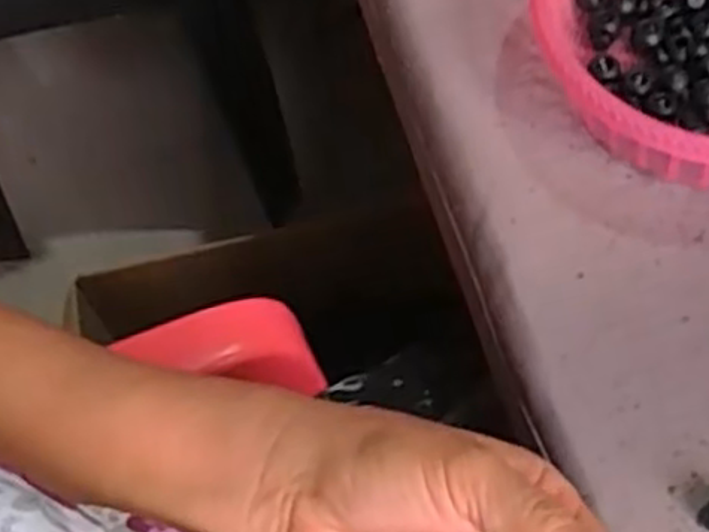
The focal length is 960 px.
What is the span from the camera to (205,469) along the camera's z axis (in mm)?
316

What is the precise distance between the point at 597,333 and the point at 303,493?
0.492 ft

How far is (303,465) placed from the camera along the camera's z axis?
0.985ft

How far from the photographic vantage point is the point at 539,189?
42.5cm

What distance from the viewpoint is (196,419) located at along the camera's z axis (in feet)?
1.057

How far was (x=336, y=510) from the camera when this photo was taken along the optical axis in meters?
0.292

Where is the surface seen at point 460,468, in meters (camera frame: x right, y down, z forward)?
(0.032, 0.060, 0.277)

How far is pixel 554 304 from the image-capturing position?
0.396 meters

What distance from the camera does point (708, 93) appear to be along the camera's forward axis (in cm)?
42.5

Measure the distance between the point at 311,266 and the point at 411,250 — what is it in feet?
0.302

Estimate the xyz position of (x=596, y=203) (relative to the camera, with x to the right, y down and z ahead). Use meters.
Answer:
(0.106, -0.026, 0.418)

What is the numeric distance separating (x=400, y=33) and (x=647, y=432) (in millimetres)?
244

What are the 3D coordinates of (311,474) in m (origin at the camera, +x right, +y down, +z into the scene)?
(-0.013, 0.066, 0.298)

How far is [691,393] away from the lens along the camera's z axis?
36.4 cm

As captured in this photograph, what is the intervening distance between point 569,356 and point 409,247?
49.2 cm

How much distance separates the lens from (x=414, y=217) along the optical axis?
855mm
